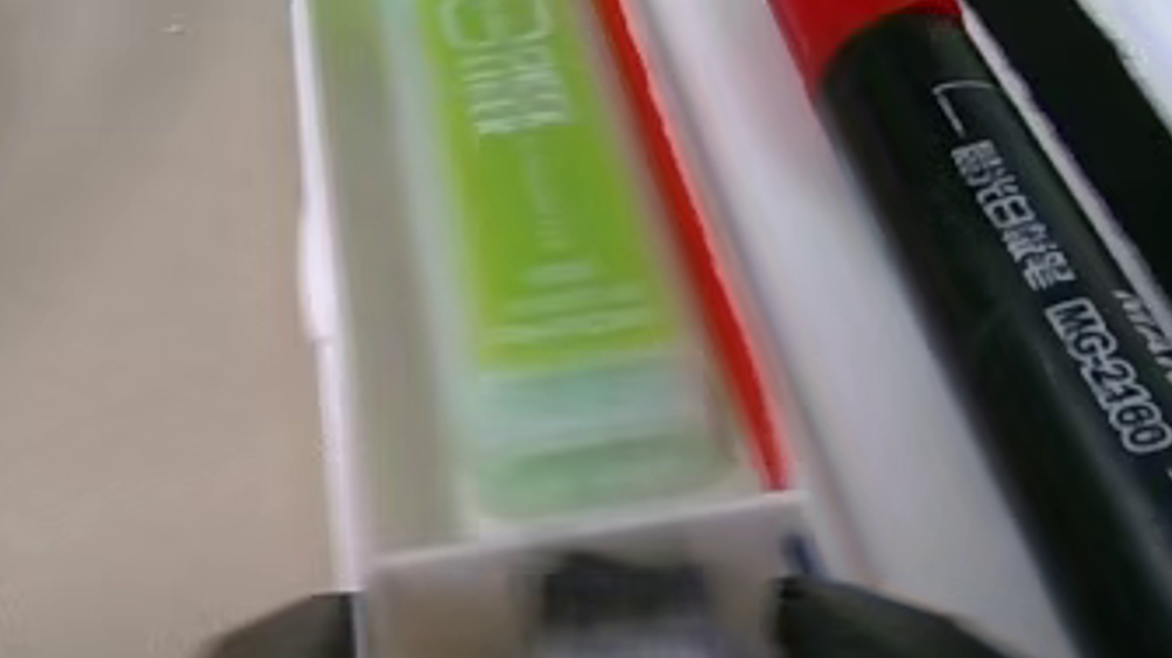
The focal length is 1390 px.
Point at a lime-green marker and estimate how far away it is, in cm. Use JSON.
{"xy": [568, 351], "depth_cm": 12.7}
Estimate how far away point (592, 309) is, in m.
0.13
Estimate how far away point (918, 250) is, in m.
0.14
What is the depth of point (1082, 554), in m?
0.12
